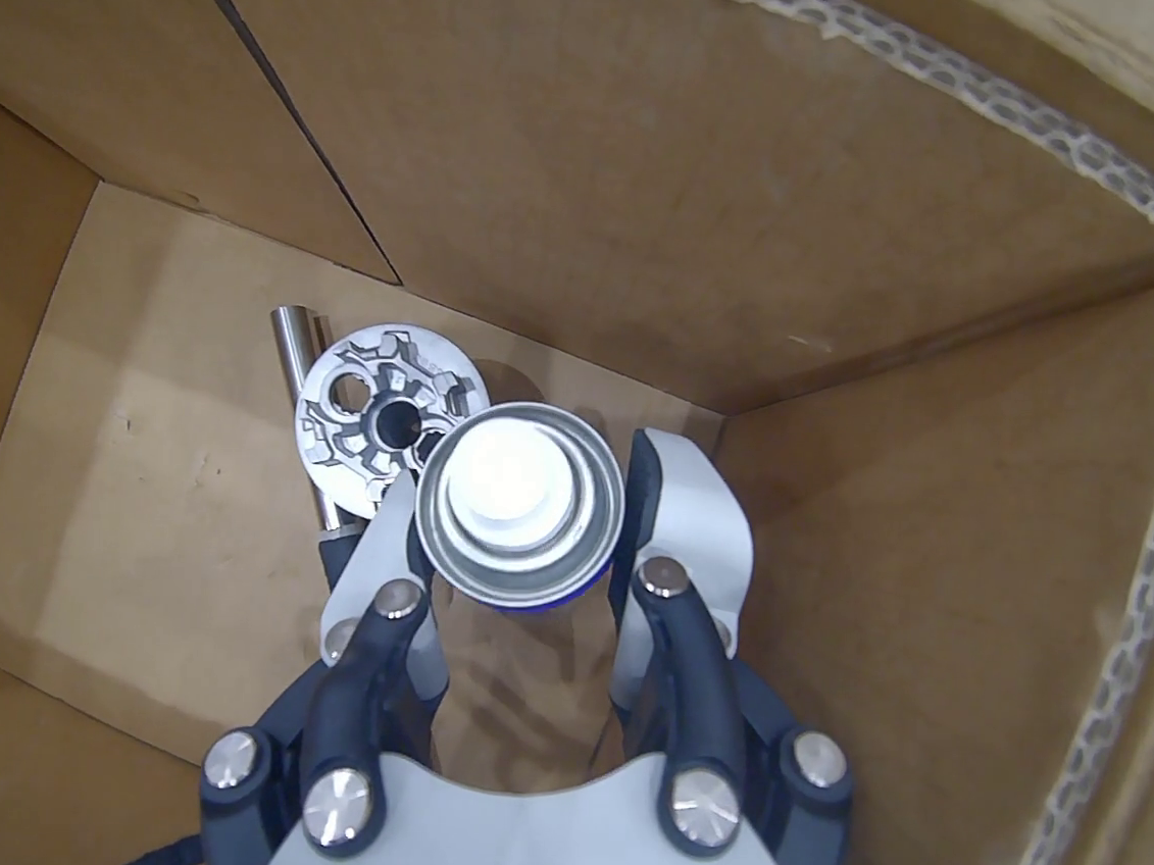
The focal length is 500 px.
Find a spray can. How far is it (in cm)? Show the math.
Position in the image: (521, 495)
Endpoints: (487, 603), (553, 406)
Apparent span = √((553 - 487)² + (603 - 406)²) = 208 px
Real span ≈ 4.0 cm
Distance = focal length × real span / apparent span = 500 × 4.0 / 208 = 9.6 cm
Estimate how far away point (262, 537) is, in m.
0.199
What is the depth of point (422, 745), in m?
0.085
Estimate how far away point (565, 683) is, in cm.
19.7
